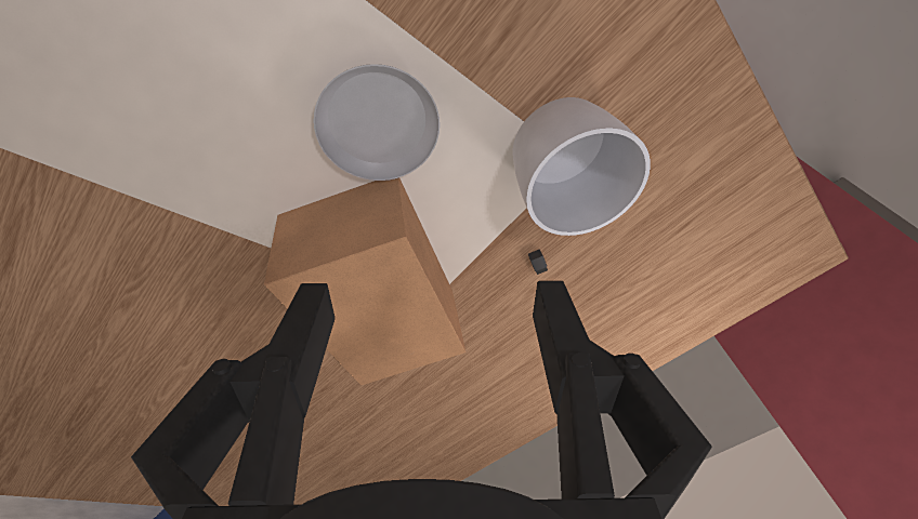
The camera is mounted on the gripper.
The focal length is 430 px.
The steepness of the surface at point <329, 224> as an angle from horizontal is 90°.
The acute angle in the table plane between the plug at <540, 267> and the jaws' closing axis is 67°.
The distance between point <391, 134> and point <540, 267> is 245 mm.
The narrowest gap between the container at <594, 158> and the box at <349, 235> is 102 mm.
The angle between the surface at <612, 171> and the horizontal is 83°.
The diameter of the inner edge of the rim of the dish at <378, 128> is 100 mm.
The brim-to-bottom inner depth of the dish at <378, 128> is 13 mm.
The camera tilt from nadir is 45°.
